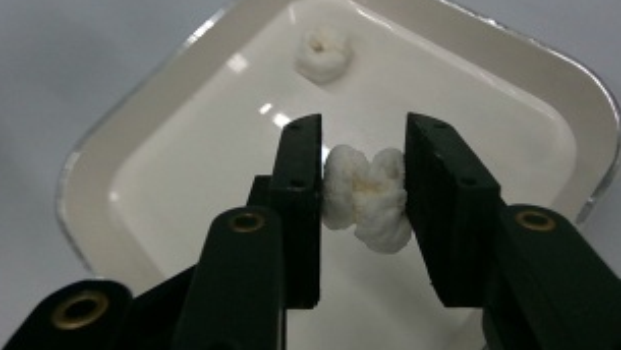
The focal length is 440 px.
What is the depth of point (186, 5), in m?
0.22
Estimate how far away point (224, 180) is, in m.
0.16
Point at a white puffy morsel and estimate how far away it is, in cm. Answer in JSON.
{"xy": [322, 55], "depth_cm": 16.7}
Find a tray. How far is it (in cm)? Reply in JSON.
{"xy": [161, 167], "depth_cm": 17.4}
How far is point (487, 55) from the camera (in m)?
0.16
